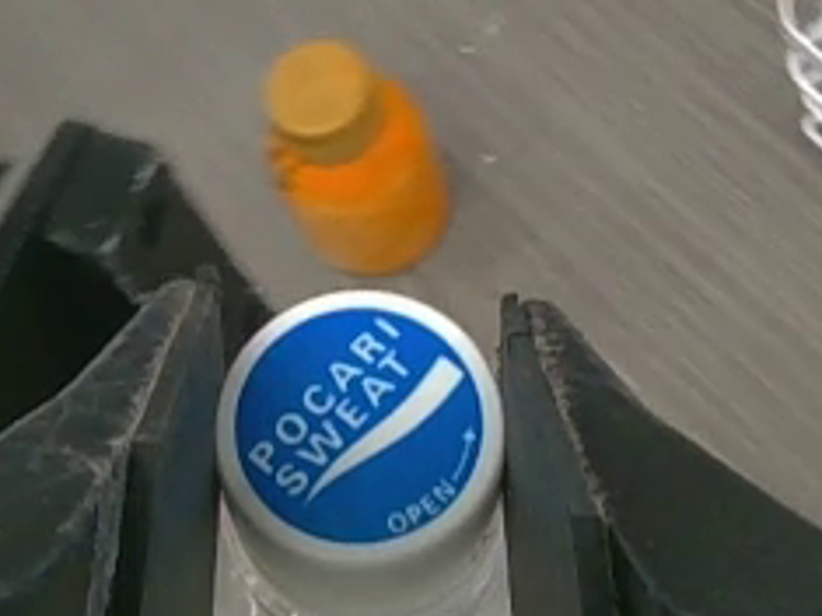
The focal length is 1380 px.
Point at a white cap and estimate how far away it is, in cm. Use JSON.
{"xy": [358, 442], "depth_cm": 12.8}
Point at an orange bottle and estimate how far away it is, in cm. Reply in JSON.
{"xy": [348, 138], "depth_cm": 48.3}
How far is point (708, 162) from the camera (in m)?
0.573
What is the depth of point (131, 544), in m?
0.093
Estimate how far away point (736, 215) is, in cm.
56.1
